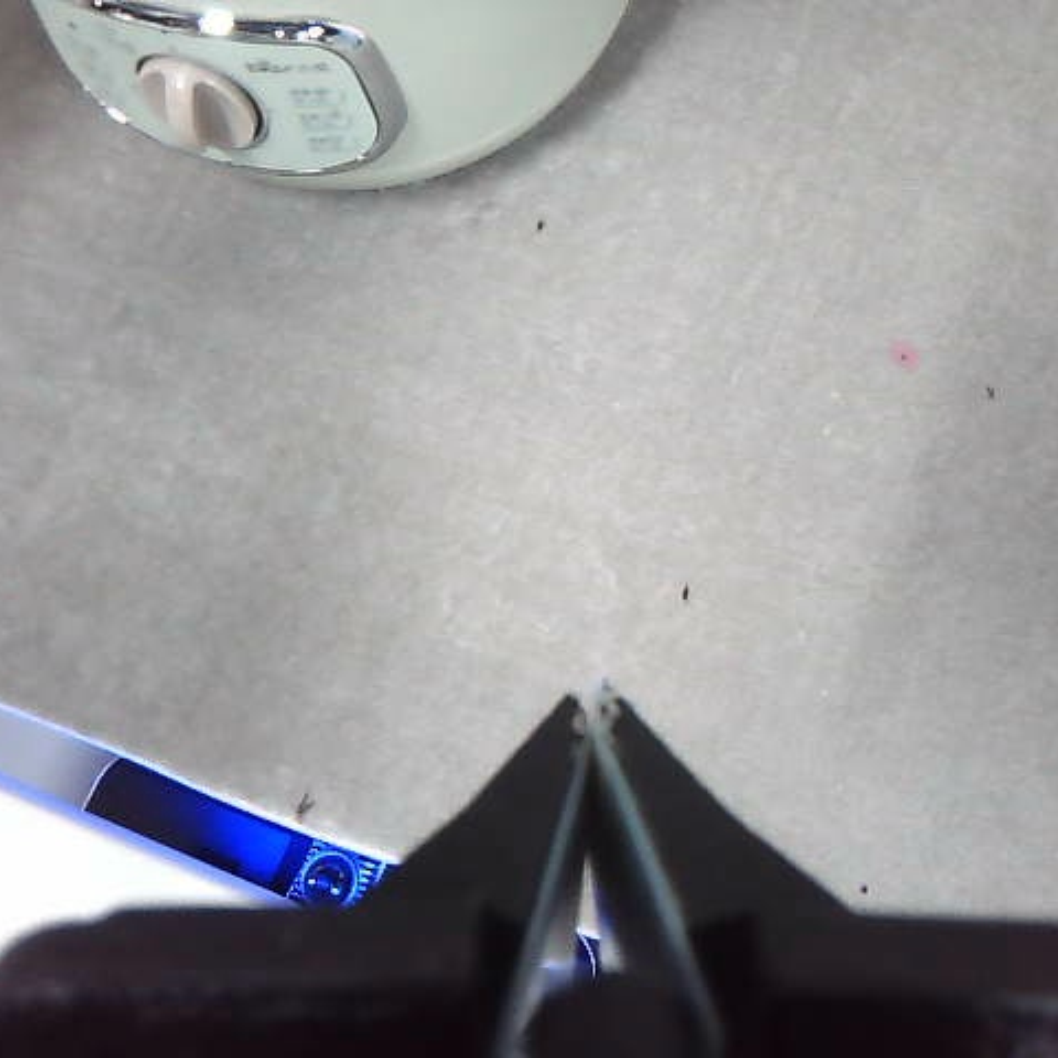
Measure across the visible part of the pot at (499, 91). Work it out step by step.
Real size ≈ 17.5 cm
Edge pixels: (91, 95), (567, 95)
Size in pixels = 567 − 91 = 476 px
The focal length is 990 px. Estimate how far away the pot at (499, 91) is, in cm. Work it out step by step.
Distance from the camera = focal length × real size ÷ size in pixels = 990 × 17.5 ÷ 476 = 36.4 cm
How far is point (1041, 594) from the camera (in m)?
0.390
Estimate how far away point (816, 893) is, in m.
0.082
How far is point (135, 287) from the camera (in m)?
0.416
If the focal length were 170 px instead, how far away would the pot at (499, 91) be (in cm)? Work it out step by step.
Distance from the camera = focal length × real size ÷ size in pixels = 170 × 17.5 ÷ 476 = 6.2 cm
